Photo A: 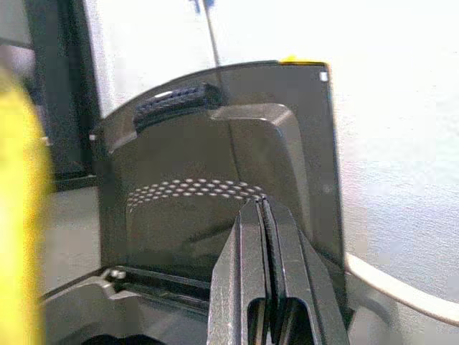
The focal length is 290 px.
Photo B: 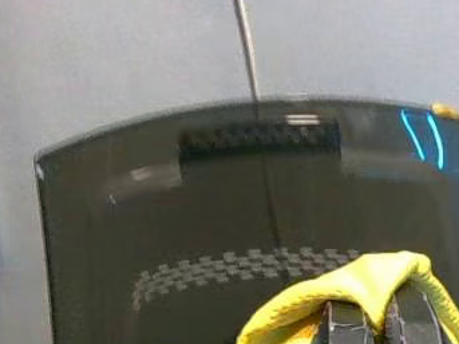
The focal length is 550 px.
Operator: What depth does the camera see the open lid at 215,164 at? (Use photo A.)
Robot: The distance between the lens and the open lid at 215,164 is 39.6 cm.
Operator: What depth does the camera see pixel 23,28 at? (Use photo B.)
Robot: Seen from the camera, pixel 23,28 lies at a depth of 72.7 cm.
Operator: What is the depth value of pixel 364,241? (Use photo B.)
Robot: The image puts pixel 364,241 at a depth of 47.2 cm.
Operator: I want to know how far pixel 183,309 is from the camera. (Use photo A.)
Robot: The estimated depth of pixel 183,309 from the camera is 42.1 cm.
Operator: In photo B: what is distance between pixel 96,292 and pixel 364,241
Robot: Pixel 364,241 lies at a distance from pixel 96,292 of about 25.6 cm.
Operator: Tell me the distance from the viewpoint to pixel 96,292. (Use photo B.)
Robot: The image puts pixel 96,292 at a depth of 52.8 cm.
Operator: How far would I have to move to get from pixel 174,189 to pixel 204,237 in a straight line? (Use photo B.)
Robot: Pixel 174,189 and pixel 204,237 are 5.2 cm apart.
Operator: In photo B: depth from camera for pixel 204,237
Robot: The estimated depth of pixel 204,237 from the camera is 50.8 cm.
